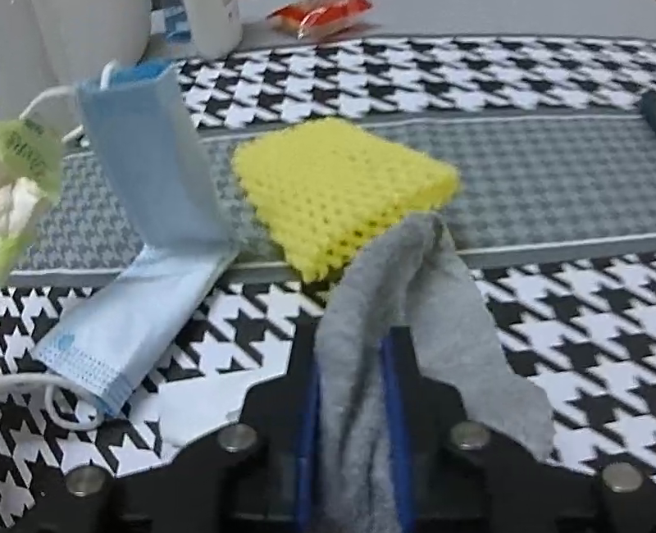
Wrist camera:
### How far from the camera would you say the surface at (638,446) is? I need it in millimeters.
135 millimeters or so.

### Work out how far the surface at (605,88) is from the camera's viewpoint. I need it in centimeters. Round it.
About 29 centimeters from the camera.

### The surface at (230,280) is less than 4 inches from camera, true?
No.

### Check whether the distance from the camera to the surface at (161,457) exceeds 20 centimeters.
No.

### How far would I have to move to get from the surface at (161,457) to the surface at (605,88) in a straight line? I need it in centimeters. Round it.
Around 33 centimeters, point to point.

